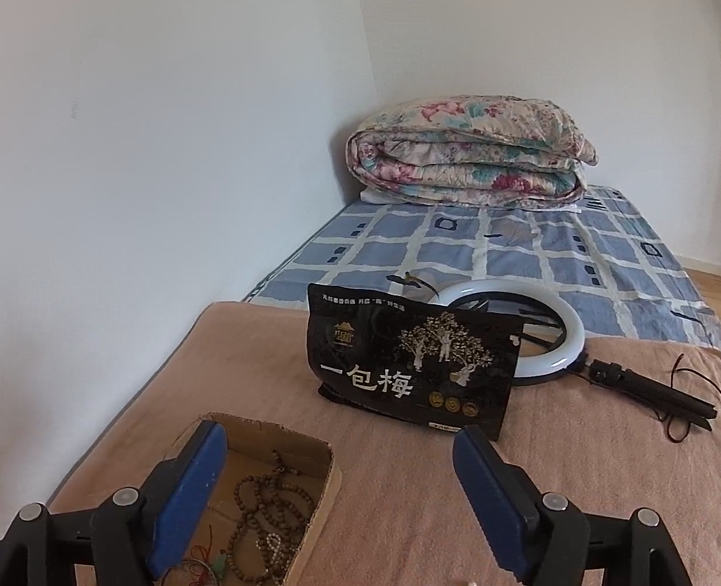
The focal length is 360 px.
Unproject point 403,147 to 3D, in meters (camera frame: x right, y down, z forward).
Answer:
(0.131, -0.430, 1.005)

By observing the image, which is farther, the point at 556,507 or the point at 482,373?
the point at 482,373

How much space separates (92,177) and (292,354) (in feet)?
1.33

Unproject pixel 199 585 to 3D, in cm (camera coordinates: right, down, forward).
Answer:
(-15.0, 27.5, 23.3)

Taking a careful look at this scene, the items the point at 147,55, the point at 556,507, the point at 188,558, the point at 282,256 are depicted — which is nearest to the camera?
the point at 556,507

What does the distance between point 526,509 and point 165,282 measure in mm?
606

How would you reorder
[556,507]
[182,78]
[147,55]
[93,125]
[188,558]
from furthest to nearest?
[182,78]
[147,55]
[93,125]
[188,558]
[556,507]

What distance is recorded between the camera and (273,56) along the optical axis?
73.2 cm

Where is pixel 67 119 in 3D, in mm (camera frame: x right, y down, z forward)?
(-387, -252, 328)

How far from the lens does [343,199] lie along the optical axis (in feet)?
3.86

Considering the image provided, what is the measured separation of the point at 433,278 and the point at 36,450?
73.5 cm

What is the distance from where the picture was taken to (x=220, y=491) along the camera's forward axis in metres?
0.33

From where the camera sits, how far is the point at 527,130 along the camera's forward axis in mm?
838

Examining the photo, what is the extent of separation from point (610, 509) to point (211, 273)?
2.363 feet

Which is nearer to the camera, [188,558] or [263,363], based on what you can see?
[188,558]

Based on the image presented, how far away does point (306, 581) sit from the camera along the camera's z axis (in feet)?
0.81

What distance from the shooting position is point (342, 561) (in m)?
0.26

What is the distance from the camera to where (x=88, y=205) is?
0.39 m

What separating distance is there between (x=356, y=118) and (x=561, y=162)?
0.72 metres

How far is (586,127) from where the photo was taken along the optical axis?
1136 mm

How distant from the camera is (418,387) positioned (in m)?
0.38

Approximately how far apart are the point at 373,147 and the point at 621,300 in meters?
0.80

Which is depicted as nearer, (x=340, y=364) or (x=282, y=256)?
(x=340, y=364)
